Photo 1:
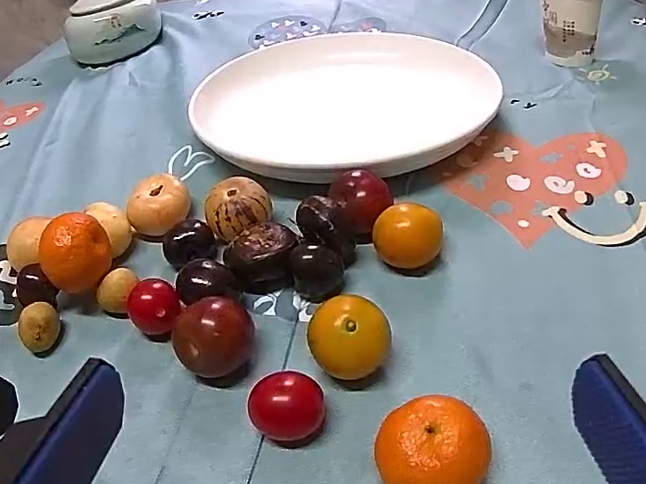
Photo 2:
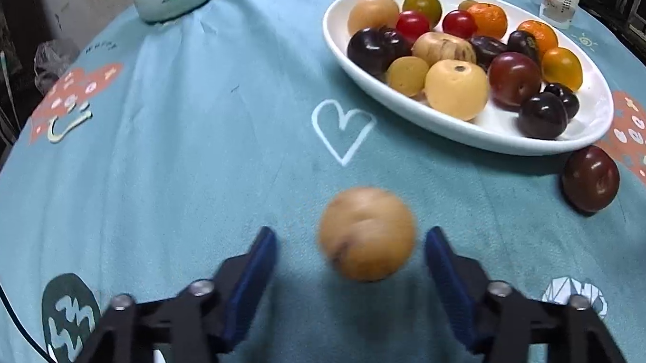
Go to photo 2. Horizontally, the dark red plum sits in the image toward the right.
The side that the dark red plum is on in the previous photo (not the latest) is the left.
